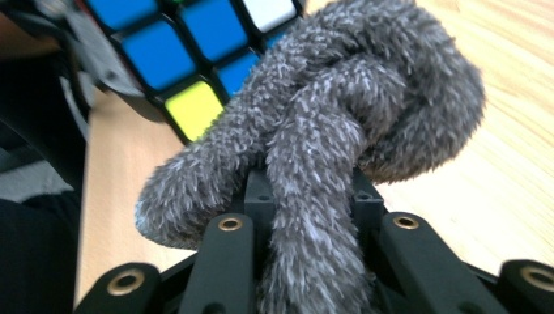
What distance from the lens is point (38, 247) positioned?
23.0 cm

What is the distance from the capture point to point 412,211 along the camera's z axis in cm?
18.4

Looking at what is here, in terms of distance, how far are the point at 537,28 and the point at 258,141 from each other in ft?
1.168

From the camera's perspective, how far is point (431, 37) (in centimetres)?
7.6

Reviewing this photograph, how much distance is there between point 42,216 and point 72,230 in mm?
28

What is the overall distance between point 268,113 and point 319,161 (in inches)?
0.84

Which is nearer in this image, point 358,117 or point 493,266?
point 358,117

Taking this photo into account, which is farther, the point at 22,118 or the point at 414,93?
the point at 22,118

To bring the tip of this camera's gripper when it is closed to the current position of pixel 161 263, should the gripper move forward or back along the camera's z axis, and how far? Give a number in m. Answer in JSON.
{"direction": "forward", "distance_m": 0.070}

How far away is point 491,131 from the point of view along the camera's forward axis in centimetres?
21.5

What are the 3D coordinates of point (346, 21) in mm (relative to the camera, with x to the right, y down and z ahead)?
(19, -37, 78)

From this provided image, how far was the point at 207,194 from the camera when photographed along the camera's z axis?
0.085m

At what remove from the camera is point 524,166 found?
19.3 centimetres

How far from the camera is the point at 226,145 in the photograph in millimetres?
85

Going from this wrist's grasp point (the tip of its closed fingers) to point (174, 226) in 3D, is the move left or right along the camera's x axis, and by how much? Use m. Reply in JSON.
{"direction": "left", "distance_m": 0.040}

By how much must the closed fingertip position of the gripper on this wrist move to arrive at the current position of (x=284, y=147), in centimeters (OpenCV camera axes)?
(-0.7, -0.9, -3.4)

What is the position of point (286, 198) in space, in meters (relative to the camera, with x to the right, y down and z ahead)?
(0.003, 0.011, 0.073)

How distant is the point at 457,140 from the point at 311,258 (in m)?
0.054

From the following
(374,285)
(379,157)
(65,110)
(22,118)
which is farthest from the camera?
(65,110)

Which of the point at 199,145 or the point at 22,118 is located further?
the point at 22,118

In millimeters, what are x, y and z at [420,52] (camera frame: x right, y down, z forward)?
(39, -28, 76)

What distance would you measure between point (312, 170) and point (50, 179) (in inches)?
51.42

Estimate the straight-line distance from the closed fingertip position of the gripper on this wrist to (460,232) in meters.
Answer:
0.126

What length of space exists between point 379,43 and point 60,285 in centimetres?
28.5

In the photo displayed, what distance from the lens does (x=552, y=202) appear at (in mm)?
177

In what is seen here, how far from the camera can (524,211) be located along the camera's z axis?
0.175m

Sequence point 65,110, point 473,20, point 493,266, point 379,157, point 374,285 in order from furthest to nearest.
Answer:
point 65,110 > point 473,20 > point 493,266 > point 379,157 > point 374,285
